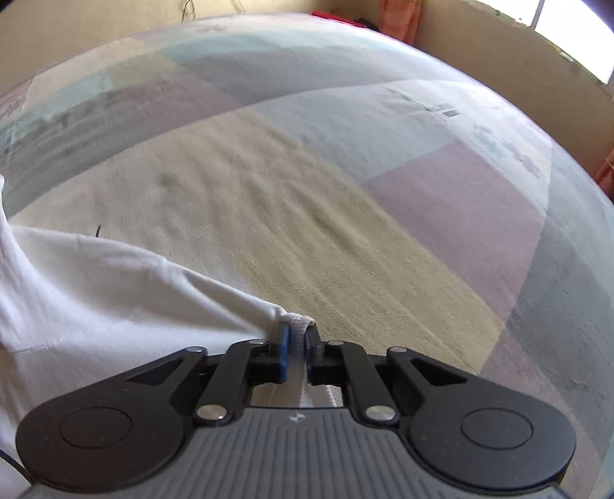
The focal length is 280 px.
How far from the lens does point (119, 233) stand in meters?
0.184

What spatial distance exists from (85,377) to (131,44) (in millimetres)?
856

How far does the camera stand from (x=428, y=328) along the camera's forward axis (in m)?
0.171

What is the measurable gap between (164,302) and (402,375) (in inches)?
4.70

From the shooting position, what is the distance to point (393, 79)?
45.1 centimetres

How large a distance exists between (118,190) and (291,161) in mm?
157

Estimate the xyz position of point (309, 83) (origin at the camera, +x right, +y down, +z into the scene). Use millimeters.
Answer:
(21, -261, 364)

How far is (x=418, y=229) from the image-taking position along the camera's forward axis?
220mm

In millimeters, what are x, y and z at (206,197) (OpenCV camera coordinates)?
(-69, -49, 211)

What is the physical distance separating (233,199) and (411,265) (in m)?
0.143

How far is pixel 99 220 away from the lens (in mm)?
187

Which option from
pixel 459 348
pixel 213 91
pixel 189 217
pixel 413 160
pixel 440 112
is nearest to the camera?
pixel 459 348

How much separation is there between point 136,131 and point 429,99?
0.475 m

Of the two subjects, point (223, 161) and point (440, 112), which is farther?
point (440, 112)

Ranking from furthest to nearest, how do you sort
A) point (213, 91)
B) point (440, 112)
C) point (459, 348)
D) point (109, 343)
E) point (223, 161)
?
point (440, 112) > point (213, 91) > point (223, 161) > point (459, 348) > point (109, 343)

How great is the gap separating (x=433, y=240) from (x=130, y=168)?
0.274 meters

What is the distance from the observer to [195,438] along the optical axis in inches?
1.91

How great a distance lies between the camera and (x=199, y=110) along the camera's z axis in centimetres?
28.8

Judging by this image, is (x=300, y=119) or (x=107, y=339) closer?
(x=107, y=339)

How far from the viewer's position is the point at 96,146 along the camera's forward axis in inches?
9.45

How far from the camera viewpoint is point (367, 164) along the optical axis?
0.258 metres

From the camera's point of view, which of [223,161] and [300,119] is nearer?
[223,161]

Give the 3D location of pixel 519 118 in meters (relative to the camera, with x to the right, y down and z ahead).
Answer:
(0.675, -0.427, 0.579)
